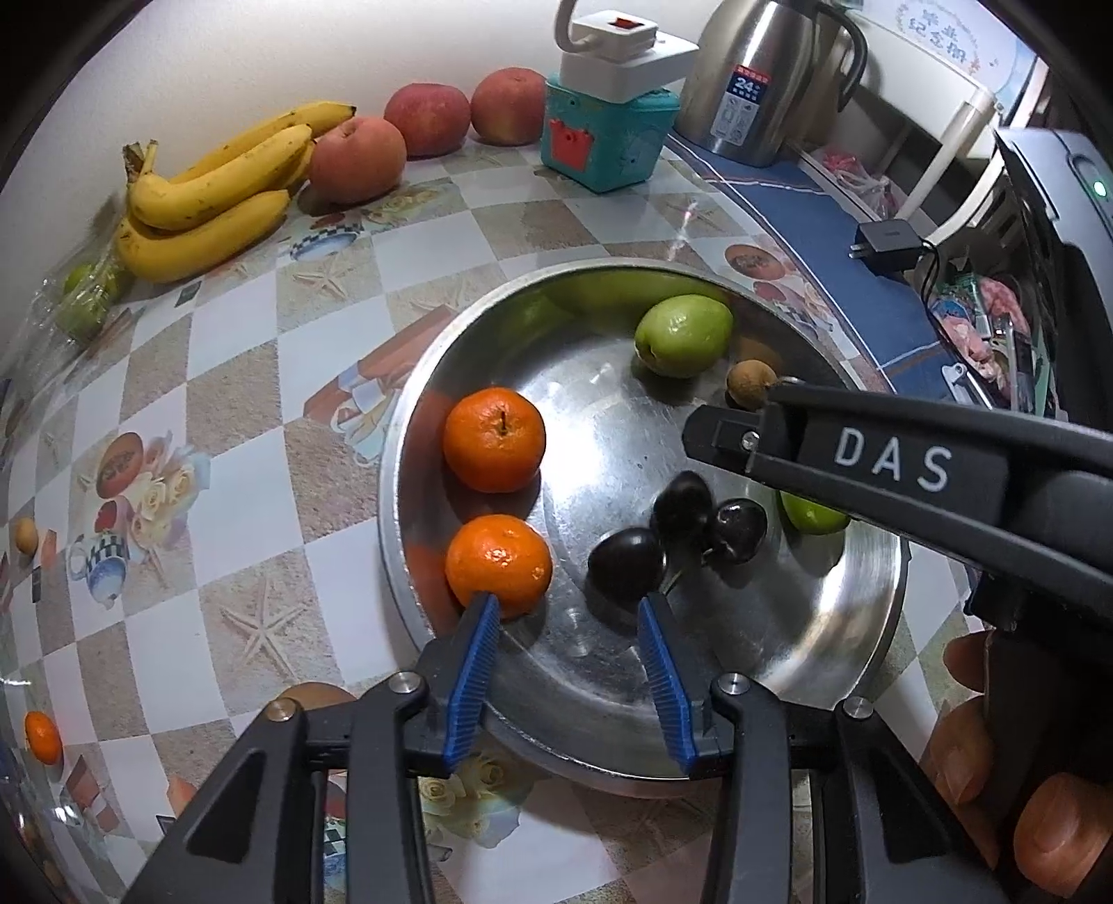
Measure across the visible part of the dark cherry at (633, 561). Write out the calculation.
Actual size ≈ 3.1 cm
Edges: (594, 587), (662, 544)
Apparent size = √((662 - 594)² + (587 - 544)²) = 80 px
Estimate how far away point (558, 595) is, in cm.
16.6
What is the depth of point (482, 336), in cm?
17.1
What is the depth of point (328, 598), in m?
0.152
